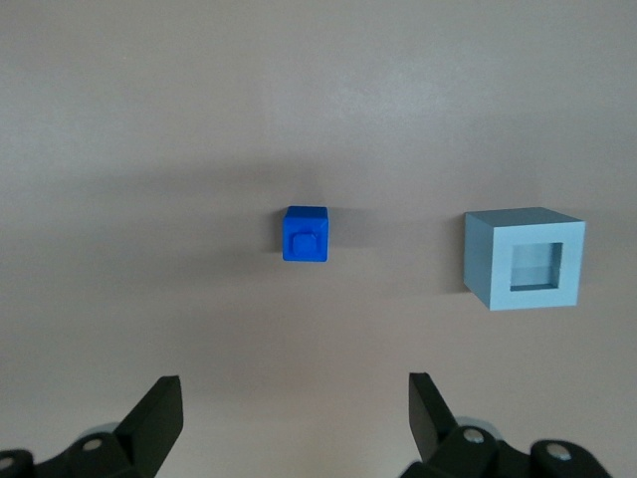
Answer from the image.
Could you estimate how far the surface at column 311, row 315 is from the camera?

489 mm.

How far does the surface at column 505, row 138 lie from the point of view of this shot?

432 mm.

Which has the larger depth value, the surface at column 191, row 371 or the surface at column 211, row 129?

The surface at column 191, row 371.

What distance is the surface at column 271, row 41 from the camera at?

405 mm.

